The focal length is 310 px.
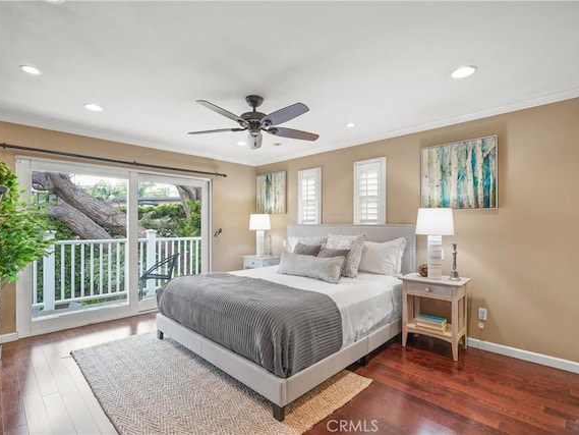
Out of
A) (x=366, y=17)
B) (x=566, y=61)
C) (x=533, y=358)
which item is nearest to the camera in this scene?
(x=366, y=17)

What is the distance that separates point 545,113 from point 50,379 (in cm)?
505

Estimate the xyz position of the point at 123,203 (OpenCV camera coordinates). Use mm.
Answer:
(-2454, -209, 4526)

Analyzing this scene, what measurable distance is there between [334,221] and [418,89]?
92.2 inches

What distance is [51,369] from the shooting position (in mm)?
2762

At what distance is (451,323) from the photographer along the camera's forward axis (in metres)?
3.17

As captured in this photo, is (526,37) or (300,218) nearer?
(526,37)

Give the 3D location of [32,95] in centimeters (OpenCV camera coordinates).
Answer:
(-244, -115, 289)

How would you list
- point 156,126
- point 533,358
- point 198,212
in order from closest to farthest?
point 533,358 < point 156,126 < point 198,212

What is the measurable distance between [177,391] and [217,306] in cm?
69

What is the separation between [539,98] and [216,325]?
3623mm

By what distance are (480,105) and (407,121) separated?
0.75m

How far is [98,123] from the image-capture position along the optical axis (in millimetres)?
3723

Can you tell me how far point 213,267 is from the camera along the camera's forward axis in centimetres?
527

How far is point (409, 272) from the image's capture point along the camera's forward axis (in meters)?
3.78

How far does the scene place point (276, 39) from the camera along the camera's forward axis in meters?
2.03

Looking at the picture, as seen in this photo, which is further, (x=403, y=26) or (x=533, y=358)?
(x=533, y=358)

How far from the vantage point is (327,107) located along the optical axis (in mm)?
3219

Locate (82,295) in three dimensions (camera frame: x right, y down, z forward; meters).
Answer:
(-3.02, 1.15, 4.47)

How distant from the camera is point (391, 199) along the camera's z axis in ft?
13.4

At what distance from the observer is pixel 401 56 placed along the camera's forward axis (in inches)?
88.4

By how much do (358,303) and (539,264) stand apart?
1.79m

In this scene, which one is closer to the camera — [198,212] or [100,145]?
[100,145]
